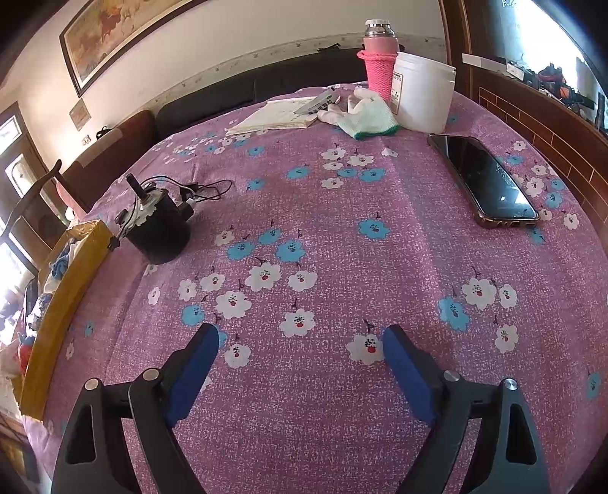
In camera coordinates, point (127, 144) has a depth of 45.9 in.
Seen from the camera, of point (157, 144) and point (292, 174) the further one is point (157, 144).
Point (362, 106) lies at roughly 10.2 in from the camera.
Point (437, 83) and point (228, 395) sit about 14.4 in from each other.
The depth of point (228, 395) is 4.5 in.
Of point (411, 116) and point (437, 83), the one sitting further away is point (411, 116).
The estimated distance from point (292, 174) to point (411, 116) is 7.1 in.
